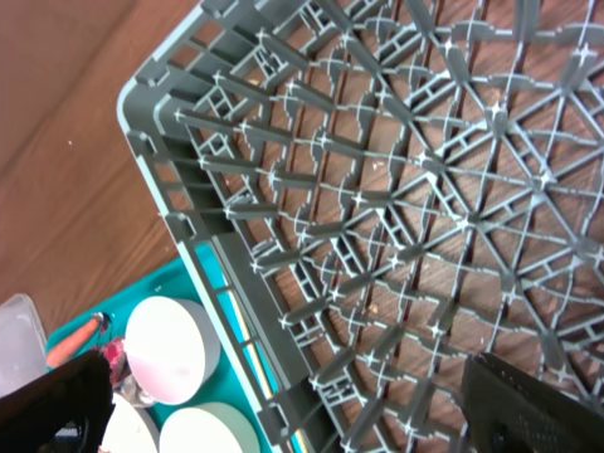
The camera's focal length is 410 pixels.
Q1. Is a rightward move of the teal tray at (169, 283) required to bring it in line with the stationary gripper? (Y/N)
A1. Y

Q2. Tell me if the gripper is on the right or left side of the small white bowl at (171, 345) as shown in the photo.
A2. right

Q3. Would a 70 centimetres forward shift leave the gripper's fingertips short of the small white bowl at (171, 345)? (Y/N)
A3. N

